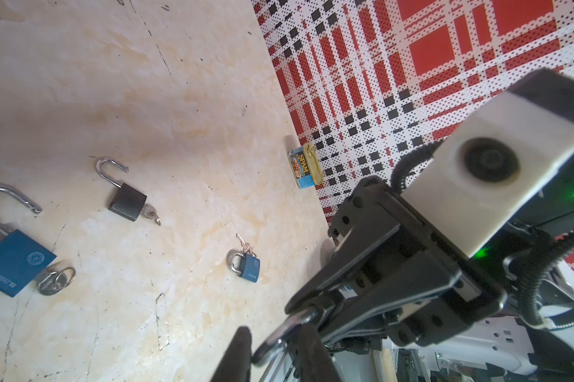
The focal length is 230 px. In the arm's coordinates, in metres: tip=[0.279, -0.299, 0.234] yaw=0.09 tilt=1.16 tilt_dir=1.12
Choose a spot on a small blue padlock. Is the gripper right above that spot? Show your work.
Small blue padlock: pixel (250, 264)
Where the gripper would land: (92, 333)
Error right in the image ≈ 0.192 m
Error up in the image ≈ 0.090 m
Image right, in the arm's axes = (cos(yaw), sin(yaw)) = (cos(0.09), sin(0.09)) = (0.996, 0.090)
Image up, in the arm's axes = (-sin(yaw), cos(yaw)) = (-0.090, 0.996)
Move = error right · image right + error up · image up = 0.192 · (0.996, 0.090) + 0.090 · (-0.090, 0.996) = (0.183, 0.107) m
New position = tip + move = (0.279, -0.299) + (0.183, 0.107) = (0.462, -0.192) m
Distance to move = √(0.183² + 0.107²) = 0.212 m
Lined up (within 0.02 m)? 0.212 ≥ 0.02, so no
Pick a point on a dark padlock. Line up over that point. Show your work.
Dark padlock: pixel (128, 201)
Where the gripper would land: (92, 333)
Error right in the image ≈ -0.006 m (measured in the arm's xy plane; from this camera angle, the point appears right of the landing spot)
Error up in the image ≈ 0.123 m
Image right, in the arm's axes = (cos(yaw), sin(yaw)) = (cos(0.09), sin(0.09)) = (0.996, 0.090)
Image up, in the arm's axes = (-sin(yaw), cos(yaw)) = (-0.090, 0.996)
Move = error right · image right + error up · image up = -0.006 · (0.996, 0.090) + 0.123 · (-0.090, 0.996) = (-0.017, 0.122) m
New position = tip + move = (0.279, -0.299) + (-0.017, 0.122) = (0.262, -0.177) m
Distance to move = √((-0.017)² + 0.122²) = 0.123 m
Lined up already (within 0.02 m)? 0.123 ≥ 0.02, so no
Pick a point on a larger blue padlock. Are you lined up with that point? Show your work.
Larger blue padlock: pixel (12, 263)
Where the gripper would land: (92, 333)
Error right in the image ≈ -0.072 m
Error up in the image ≈ 0.049 m
Image right, in the arm's axes = (cos(yaw), sin(yaw)) = (cos(0.09), sin(0.09)) = (0.996, 0.090)
Image up, in the arm's axes = (-sin(yaw), cos(yaw)) = (-0.090, 0.996)
Move = error right · image right + error up · image up = -0.072 · (0.996, 0.090) + 0.049 · (-0.090, 0.996) = (-0.076, 0.042) m
New position = tip + move = (0.279, -0.299) + (-0.076, 0.042) = (0.203, -0.257) m
Distance to move = √((-0.076)² + 0.042²) = 0.087 m
Lined up (within 0.02 m)? 0.087 ≥ 0.02, so no
